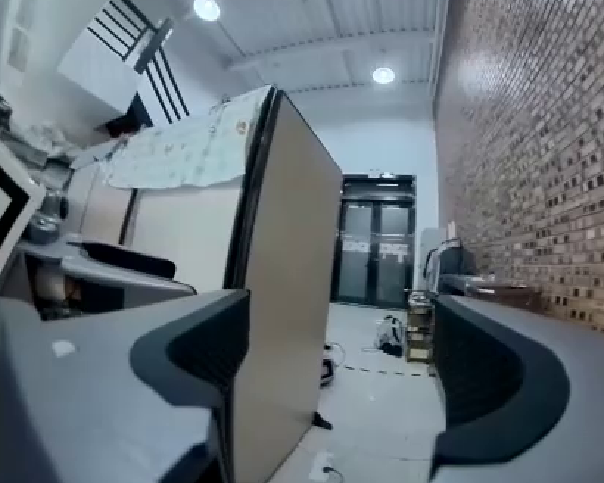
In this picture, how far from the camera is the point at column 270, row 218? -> 79.5 cm
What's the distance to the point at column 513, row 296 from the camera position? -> 97.0 cm
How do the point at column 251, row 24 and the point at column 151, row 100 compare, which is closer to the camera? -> The point at column 151, row 100
